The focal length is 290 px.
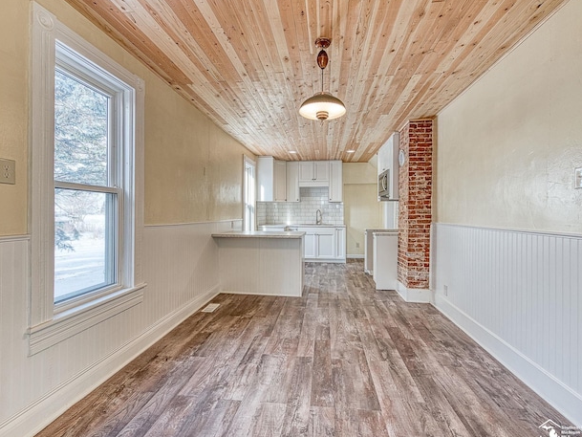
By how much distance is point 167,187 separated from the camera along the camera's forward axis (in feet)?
9.72

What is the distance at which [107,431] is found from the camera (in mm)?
1602

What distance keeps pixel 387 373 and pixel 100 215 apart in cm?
246

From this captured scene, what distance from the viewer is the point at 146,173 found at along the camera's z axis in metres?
2.60

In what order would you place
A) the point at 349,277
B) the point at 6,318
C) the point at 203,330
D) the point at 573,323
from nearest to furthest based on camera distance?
the point at 6,318 < the point at 573,323 < the point at 203,330 < the point at 349,277

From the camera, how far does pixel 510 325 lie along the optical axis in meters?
2.30

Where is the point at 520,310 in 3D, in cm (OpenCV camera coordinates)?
(171, 68, 219)

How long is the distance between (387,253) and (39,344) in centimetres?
413

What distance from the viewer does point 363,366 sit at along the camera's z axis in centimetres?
231

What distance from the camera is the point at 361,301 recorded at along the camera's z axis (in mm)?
4026

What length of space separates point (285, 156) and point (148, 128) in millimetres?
4173

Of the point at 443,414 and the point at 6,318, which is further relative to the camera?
the point at 443,414

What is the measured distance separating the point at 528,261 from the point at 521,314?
41cm

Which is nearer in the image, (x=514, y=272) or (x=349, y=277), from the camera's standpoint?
(x=514, y=272)

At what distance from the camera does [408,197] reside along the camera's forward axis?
3969mm

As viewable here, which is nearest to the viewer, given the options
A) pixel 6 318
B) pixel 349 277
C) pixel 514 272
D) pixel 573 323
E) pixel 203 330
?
pixel 6 318

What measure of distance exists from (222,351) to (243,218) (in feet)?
11.0

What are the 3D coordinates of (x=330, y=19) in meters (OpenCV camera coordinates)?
(0.25, -1.29, 1.89)

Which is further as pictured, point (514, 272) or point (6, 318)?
point (514, 272)

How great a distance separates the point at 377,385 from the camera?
2046 millimetres

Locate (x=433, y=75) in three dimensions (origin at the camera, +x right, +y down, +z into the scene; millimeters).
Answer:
(1316, -1326, 2701)

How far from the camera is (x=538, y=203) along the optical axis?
6.64 feet

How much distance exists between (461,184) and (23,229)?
3660 mm
